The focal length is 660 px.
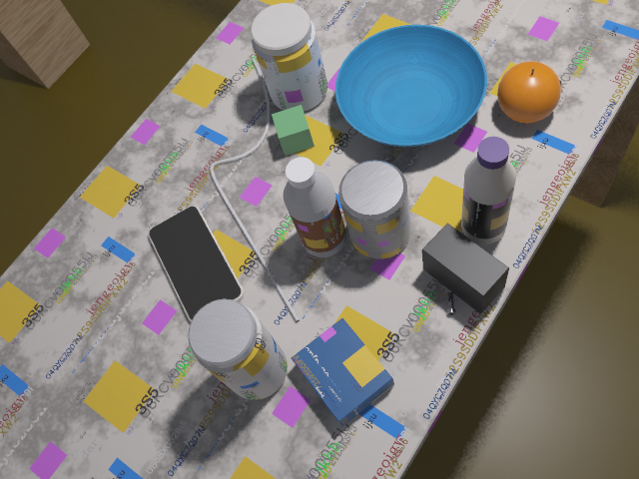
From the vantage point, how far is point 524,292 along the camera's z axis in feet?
4.562

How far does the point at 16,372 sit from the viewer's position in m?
0.798

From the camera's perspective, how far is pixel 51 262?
85.9cm

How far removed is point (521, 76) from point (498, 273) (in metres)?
0.254

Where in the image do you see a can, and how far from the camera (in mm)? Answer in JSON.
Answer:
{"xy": [376, 209], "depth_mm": 690}

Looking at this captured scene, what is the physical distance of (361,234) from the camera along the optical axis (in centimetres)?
72.8

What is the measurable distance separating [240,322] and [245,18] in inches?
21.96

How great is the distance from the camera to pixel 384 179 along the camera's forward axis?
27.72 inches

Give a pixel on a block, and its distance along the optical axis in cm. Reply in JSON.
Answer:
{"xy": [293, 130], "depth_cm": 83.8}

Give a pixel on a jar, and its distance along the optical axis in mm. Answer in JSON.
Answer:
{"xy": [290, 56], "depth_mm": 799}

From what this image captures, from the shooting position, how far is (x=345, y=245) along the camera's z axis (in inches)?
31.48

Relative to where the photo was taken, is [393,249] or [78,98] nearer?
[393,249]

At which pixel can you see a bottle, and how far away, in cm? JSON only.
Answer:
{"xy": [488, 192], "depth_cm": 66.7}

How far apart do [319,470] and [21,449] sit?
34.9cm

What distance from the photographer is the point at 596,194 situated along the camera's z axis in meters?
1.411

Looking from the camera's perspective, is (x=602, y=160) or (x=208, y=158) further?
(x=602, y=160)

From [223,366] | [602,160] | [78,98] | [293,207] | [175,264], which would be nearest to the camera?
[223,366]

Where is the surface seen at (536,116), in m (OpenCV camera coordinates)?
(0.263, -0.149, 0.794)

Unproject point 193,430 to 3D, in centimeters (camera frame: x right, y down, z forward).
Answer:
(-14.1, 21.3, 73.1)

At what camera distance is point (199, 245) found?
824 millimetres

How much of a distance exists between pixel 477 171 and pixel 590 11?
396 millimetres
